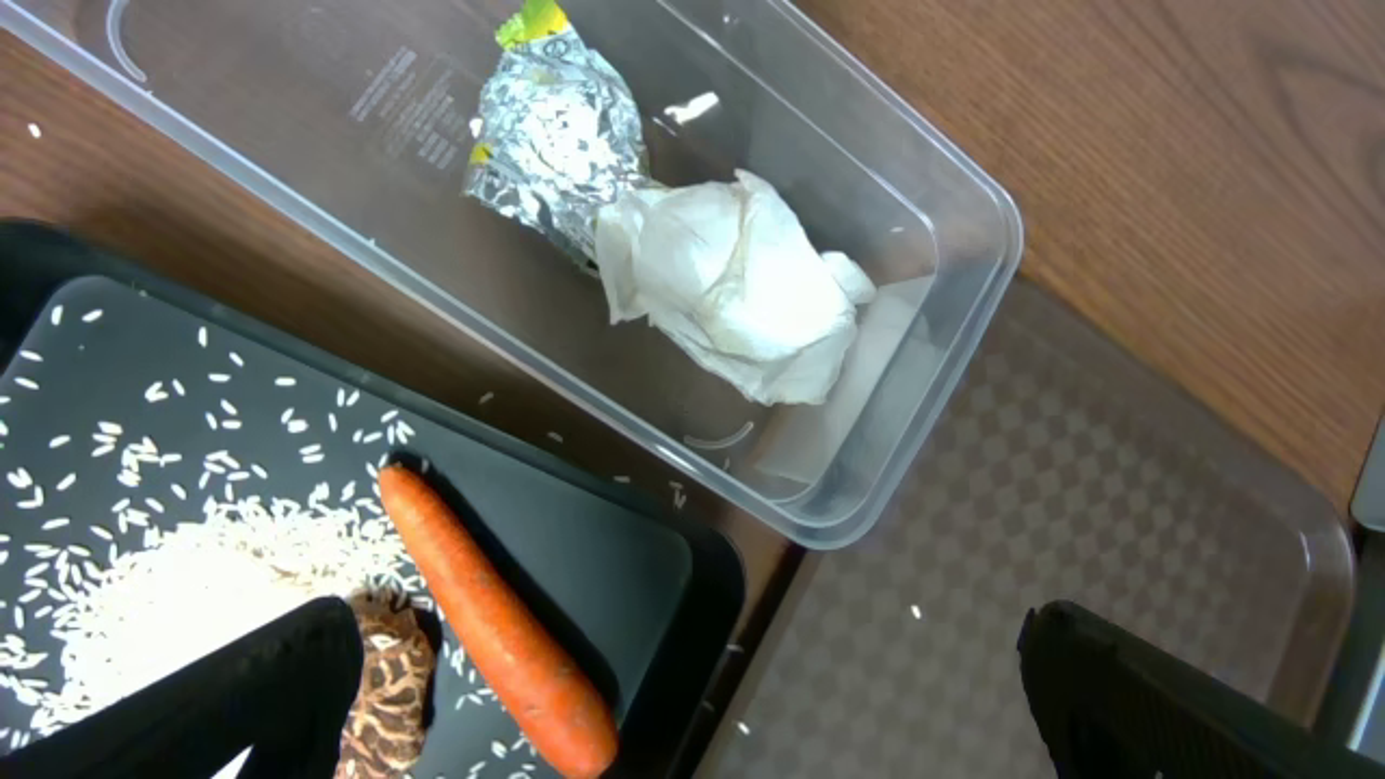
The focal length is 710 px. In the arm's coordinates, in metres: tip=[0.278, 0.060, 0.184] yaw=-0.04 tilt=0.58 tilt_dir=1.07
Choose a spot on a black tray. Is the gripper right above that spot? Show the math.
Black tray: pixel (628, 574)
Going straight down, the gripper lands at: (557, 497)
Offset right in the picture ≈ 0.029 m
Offset up in the picture ≈ -0.032 m
Picture right, in the arm's axes = (cos(yaw), sin(yaw)) = (cos(-0.04), sin(-0.04)) = (0.999, -0.040)
Picture up, in the arm's axes = (-sin(yaw), cos(yaw)) = (0.040, 0.999)
Move = offset right * picture right + offset up * picture up = 0.029 * (0.999, -0.040) + (-0.032) * (0.040, 0.999) = (0.028, -0.033) m
Goal = tip + move = (0.278, 0.060) + (0.028, -0.033) = (0.306, 0.027) m
Distance to move = sqrt(0.028^2 + (-0.033)^2) = 0.043 m
Lined up (within 0.02 m)? 0.043 >= 0.02, so no
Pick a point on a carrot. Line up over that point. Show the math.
Carrot: pixel (555, 704)
Going straight down, the gripper lands at: (557, 497)
Offset right in the picture ≈ -0.002 m
Offset up in the picture ≈ -0.071 m
Picture right, in the arm's axes = (cos(yaw), sin(yaw)) = (cos(-0.04), sin(-0.04)) = (0.999, -0.040)
Picture up, in the arm's axes = (-sin(yaw), cos(yaw)) = (0.040, 0.999)
Move = offset right * picture right + offset up * picture up = -0.002 * (0.999, -0.040) + (-0.071) * (0.040, 0.999) = (-0.005, -0.071) m
Goal = tip + move = (0.278, 0.060) + (-0.005, -0.071) = (0.273, -0.011) m
Distance to move = sqrt((-0.005)^2 + (-0.071)^2) = 0.071 m
Lined up already (within 0.02 m)? 0.071 >= 0.02, so no
